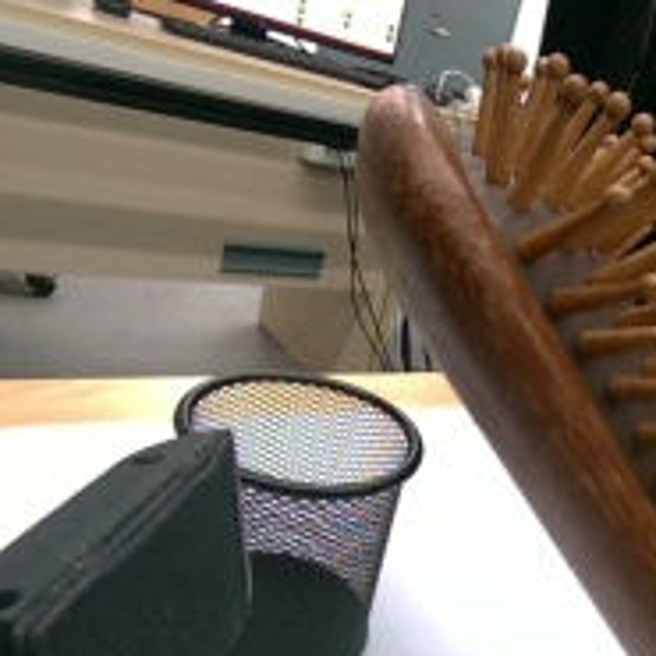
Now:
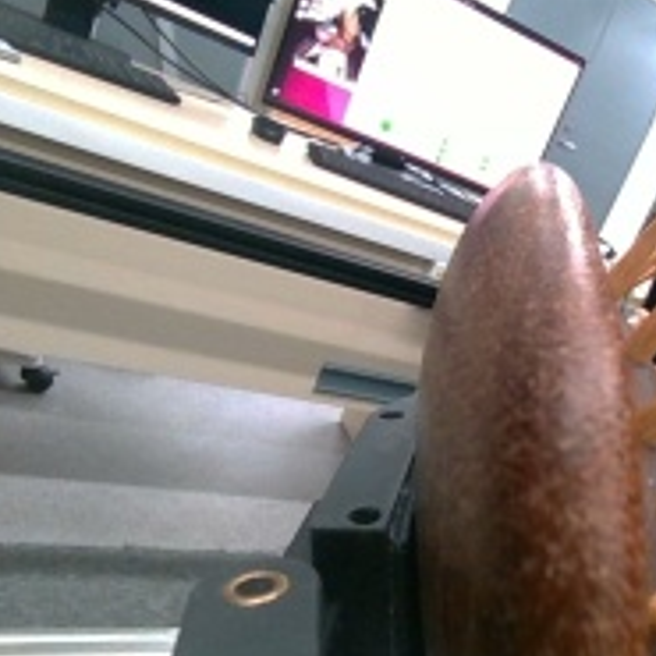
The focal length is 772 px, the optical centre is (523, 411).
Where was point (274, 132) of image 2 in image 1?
[119, 5]
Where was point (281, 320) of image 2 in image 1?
[170, 199]
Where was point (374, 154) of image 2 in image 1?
[231, 24]
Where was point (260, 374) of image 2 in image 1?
[161, 260]
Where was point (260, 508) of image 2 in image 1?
hidden
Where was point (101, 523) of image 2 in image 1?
hidden
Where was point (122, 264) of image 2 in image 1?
out of view
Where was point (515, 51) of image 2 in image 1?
out of view
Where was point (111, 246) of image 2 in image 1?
out of view
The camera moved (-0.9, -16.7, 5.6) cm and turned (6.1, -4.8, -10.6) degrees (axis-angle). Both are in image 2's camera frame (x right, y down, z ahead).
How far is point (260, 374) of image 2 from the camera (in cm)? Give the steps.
In image 1: (161, 260)
Lens distortion: small
Without the rotation = (161, 260) rotated by (-6.1, 4.8, 10.6) degrees = (267, 292)
Parallax in y = 292 - 374 = -82 px
Pixels from centre = 292 - 411 = -119 px
Depth = (focal length * move down - pixels from centre * move ahead) / parallax = (772 * (-16.7) - (-119) * 5.6) / (-82) = (-12892.4 - (-666.4)) / (-82) = -12226 / (-82) = 149.1 cm
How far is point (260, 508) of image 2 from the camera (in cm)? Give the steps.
In image 1: hidden, so can't triangulate
Estimated depth ≈ 170.7 cm
